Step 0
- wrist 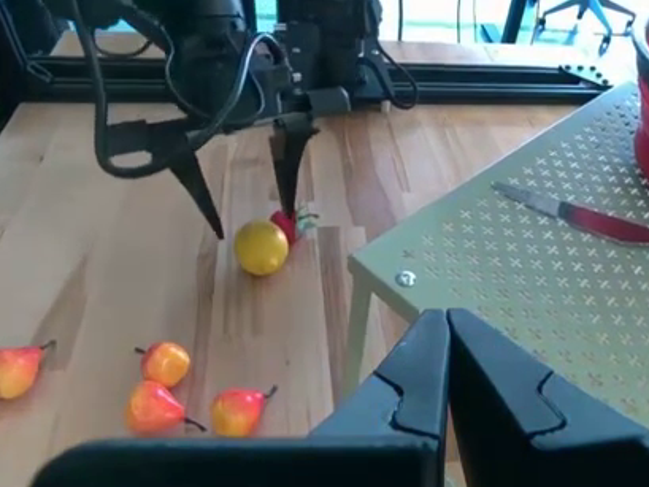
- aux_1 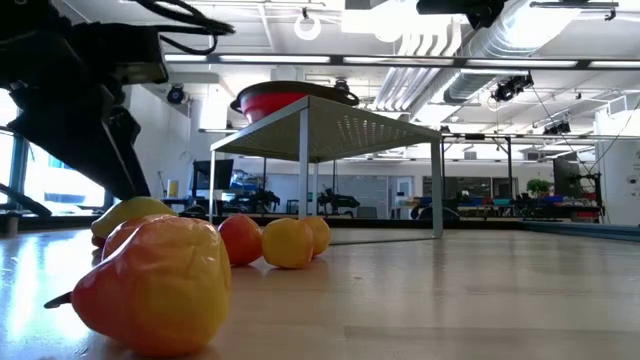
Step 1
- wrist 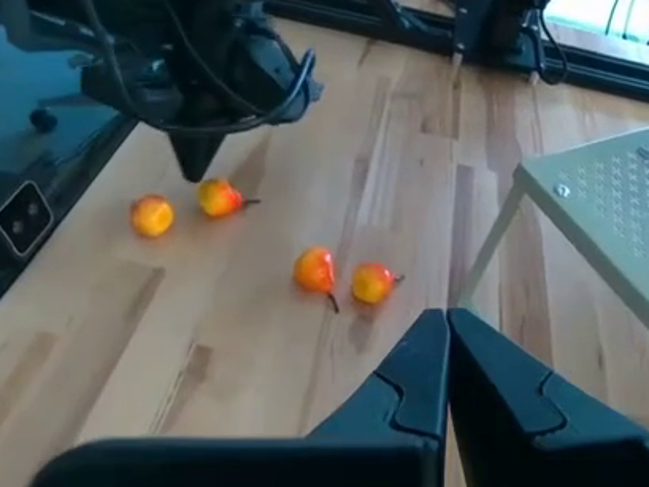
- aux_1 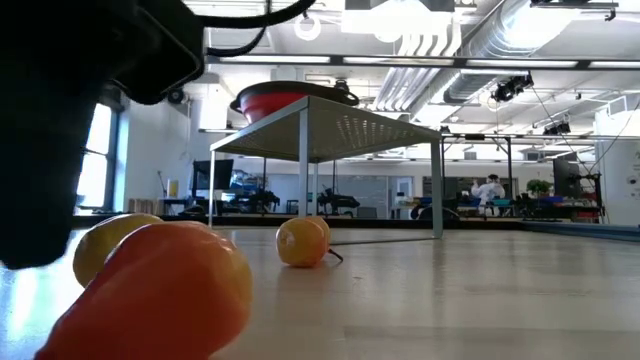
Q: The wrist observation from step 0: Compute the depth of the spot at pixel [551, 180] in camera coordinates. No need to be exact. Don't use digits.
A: Three hundred three millimetres.
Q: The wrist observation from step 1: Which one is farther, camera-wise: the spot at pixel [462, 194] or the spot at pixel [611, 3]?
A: The spot at pixel [611, 3].
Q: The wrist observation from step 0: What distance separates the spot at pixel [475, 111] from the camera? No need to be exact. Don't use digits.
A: Six hundred forty-three millimetres.
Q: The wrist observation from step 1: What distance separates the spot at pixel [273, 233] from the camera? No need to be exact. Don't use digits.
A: Four hundred forty-seven millimetres.
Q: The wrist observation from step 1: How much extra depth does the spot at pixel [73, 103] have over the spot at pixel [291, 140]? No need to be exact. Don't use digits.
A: One thousand three hundred twenty-seven millimetres.
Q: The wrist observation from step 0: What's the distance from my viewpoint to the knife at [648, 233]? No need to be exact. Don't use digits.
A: Two hundred sixty-eight millimetres.
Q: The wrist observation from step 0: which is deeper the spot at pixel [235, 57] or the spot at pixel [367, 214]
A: The spot at pixel [367, 214].
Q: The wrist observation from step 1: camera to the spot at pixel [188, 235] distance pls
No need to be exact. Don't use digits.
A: Four hundred forty millimetres.
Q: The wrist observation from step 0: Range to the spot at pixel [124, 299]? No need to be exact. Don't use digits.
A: Four hundred thirty-two millimetres.
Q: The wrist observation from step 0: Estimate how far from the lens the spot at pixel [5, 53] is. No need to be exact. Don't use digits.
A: Five hundred eighty-four millimetres.
